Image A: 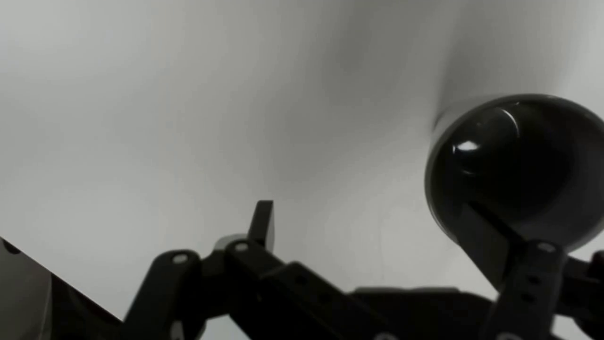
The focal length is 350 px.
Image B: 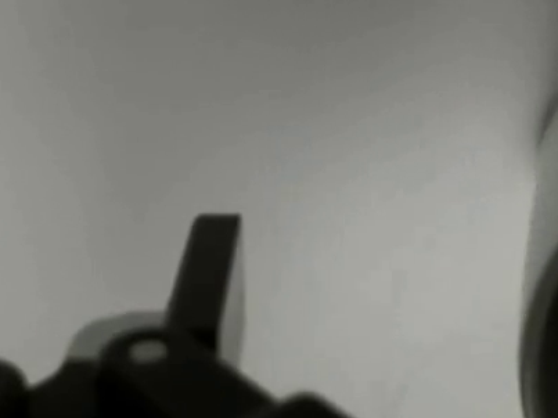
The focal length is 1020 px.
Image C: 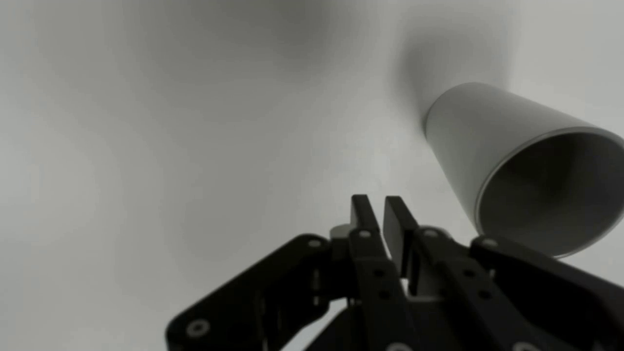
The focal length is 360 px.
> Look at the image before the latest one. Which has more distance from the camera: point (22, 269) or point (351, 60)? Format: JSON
{"value": "point (22, 269)"}
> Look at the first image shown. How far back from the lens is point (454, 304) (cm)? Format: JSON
{"value_cm": 9.1}
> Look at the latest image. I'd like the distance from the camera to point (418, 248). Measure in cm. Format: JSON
{"value_cm": 12.3}
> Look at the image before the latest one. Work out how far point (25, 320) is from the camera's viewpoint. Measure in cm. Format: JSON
{"value_cm": 33.8}
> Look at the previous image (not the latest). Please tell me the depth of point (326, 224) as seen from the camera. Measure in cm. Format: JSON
{"value_cm": 30.6}
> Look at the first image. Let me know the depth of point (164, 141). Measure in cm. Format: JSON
{"value_cm": 39.2}
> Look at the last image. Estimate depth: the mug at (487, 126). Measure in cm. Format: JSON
{"value_cm": 21.8}
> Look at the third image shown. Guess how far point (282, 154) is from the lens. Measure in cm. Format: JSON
{"value_cm": 32.8}
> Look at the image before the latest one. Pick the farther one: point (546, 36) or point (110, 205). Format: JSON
{"value": "point (110, 205)"}
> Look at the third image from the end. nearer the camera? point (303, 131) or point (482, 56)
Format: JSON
{"value": "point (482, 56)"}
